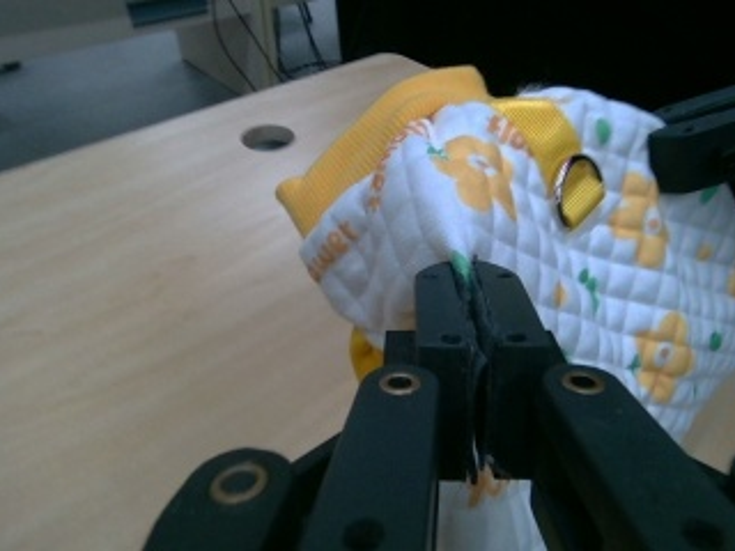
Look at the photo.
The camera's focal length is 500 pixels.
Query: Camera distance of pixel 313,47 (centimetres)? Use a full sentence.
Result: Pixel 313,47 has a depth from the camera of 185.7 cm.
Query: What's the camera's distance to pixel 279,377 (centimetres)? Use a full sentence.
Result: Measured from the camera, pixel 279,377 is 29.3 cm away.
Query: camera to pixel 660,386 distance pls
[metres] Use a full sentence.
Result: In camera coordinates, pixel 660,386 has a depth of 0.183 m.
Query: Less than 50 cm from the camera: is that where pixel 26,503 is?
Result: Yes
